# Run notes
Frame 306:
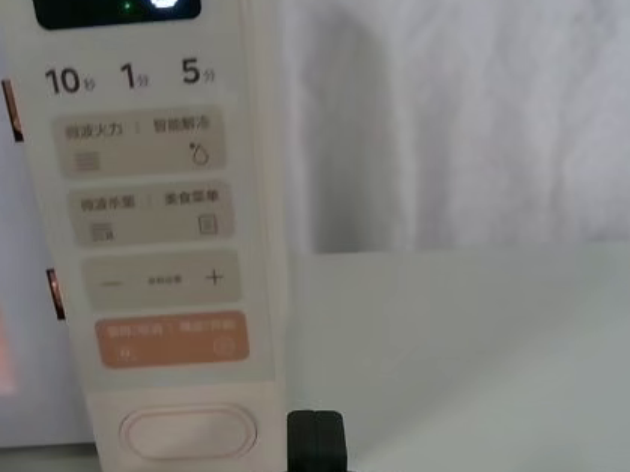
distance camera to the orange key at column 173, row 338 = 234 mm
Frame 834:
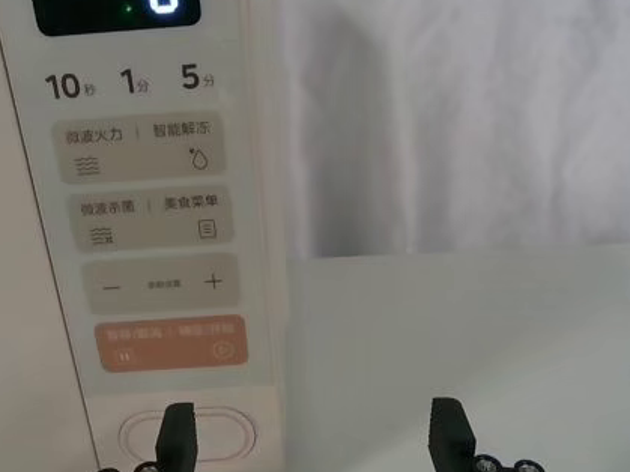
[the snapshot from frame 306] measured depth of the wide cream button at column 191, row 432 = 252 mm
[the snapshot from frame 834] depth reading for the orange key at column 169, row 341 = 235 mm
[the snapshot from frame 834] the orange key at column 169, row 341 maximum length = 60 mm
